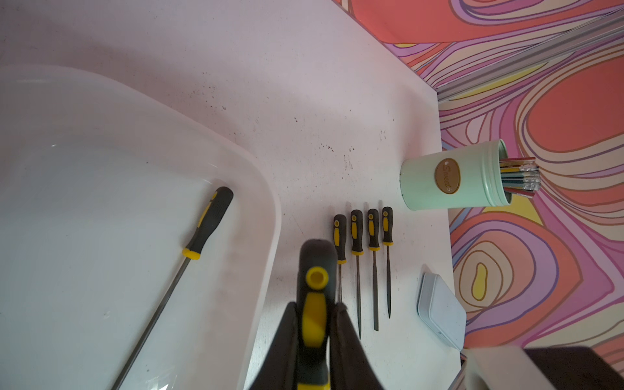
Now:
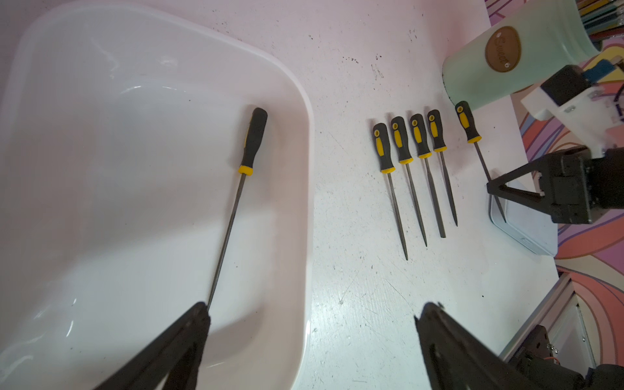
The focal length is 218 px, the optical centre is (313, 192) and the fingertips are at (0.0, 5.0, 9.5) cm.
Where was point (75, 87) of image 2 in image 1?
out of view
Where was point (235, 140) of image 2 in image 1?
[194, 213]
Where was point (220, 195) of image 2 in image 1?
[158, 276]
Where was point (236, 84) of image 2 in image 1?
[206, 163]
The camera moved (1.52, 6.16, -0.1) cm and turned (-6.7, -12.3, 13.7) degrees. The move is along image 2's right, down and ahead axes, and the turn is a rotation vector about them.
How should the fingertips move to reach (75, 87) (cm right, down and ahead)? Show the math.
Match in image 1: out of view, so can't triangulate
Depth by eye ≈ 14.1 cm
Right of the camera ≈ -15.4 cm
Down from the camera ≈ -6.3 cm
From the fingertips = (right, down, depth) − fingertips = (-15.4, -6.3, 14.1) − (0.0, 5.0, 9.5) = (-15.4, -11.3, 4.6) cm
Would closing now pinch that exact spot? no
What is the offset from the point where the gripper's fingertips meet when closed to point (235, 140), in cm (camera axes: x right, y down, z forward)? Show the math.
Match in image 1: (194, 213)
Lens distortion: small
Corrected for the turn = (194, 213) rotated by (6.7, 12.3, -13.7) degrees = (254, 207)
Parallax in y = 207 − 140 = 67 px
Pixels from centre = 207 − 192 = 15 px
Depth = (focal length × move down − pixels from centre × move ahead) ÷ parallax = (218 × 6.16 − 15 × (-0.1)) ÷ 67 = (1342.88 − (-1.5)) ÷ 67 = 1344.38 ÷ 67 = 20.1 cm
Right of the camera ≈ -7.1 cm
Down from the camera ≈ -4.4 cm
From the fingertips = (right, down, depth) − fingertips = (-7.1, -4.4, 20.1) − (0.0, 5.0, 9.5) = (-7.1, -9.4, 10.6) cm
Would closing now pinch that exact spot? no
